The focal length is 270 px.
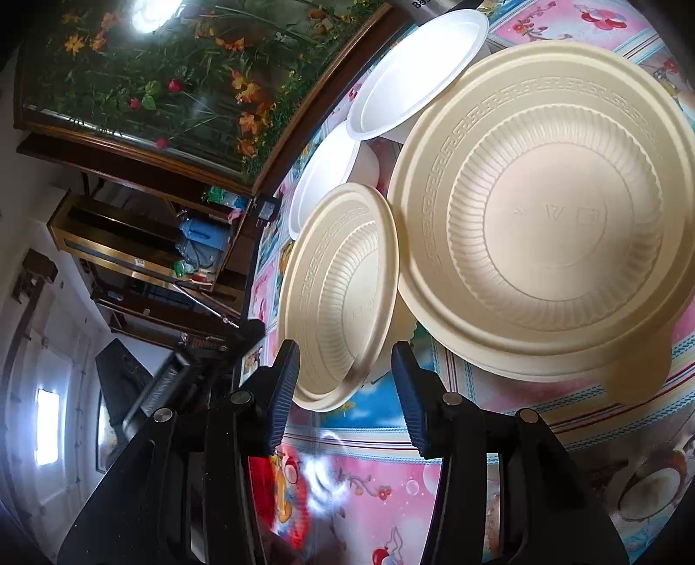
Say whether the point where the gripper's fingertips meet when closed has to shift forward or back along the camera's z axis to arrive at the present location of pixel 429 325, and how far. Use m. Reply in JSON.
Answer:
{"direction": "back", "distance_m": 0.035}

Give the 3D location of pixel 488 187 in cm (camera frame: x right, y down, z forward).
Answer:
(8.1, -5.4, 12.9)

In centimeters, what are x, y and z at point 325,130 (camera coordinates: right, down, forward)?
(-3.5, -28.9, 44.7)

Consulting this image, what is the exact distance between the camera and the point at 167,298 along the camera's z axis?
344.5cm

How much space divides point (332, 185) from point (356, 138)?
0.11 m

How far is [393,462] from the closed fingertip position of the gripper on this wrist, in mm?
76

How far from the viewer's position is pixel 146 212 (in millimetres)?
1867

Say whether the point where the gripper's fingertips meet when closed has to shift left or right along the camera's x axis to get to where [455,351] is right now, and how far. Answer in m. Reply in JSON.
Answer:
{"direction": "right", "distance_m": 0.035}

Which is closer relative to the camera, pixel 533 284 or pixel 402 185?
pixel 533 284

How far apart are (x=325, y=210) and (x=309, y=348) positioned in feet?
0.35

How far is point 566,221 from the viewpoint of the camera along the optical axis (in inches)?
3.49

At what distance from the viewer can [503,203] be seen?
0.397ft

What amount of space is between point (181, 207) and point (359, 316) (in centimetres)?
198.6

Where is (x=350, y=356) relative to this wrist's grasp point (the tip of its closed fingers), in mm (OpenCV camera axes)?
(4, 18, 66)

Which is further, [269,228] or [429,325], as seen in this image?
[269,228]

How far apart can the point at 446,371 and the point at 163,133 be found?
1.65 metres

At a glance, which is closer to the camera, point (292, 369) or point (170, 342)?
point (292, 369)

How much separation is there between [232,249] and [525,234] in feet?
5.55

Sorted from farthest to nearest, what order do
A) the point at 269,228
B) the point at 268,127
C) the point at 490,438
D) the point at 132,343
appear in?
the point at 132,343 → the point at 268,127 → the point at 269,228 → the point at 490,438

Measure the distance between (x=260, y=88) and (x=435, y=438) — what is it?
4.416ft

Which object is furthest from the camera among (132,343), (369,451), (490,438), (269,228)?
(132,343)

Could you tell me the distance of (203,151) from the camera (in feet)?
3.99

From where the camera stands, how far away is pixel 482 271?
11.9 cm

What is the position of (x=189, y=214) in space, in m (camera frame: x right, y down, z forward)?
(-1.054, -0.468, 1.564)

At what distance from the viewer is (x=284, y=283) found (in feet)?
0.76

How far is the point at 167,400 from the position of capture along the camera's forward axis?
12.0cm

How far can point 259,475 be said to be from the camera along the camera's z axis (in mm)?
280
